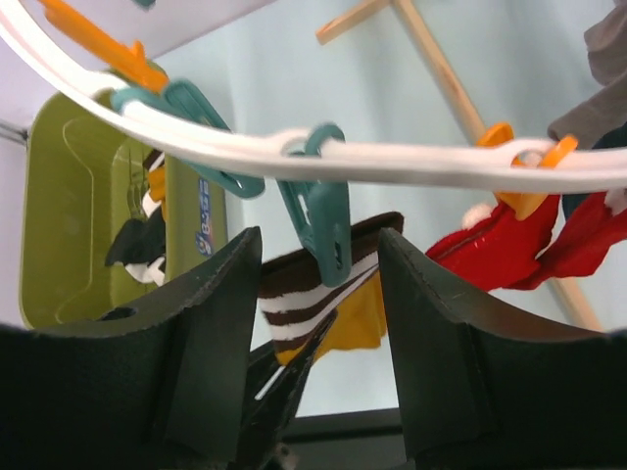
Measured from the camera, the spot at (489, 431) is 7 cm away.
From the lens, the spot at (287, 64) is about 69 cm away.
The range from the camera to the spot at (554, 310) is 45 cm.
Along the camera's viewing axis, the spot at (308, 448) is 50 cm out.
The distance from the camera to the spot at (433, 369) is 10 cm.
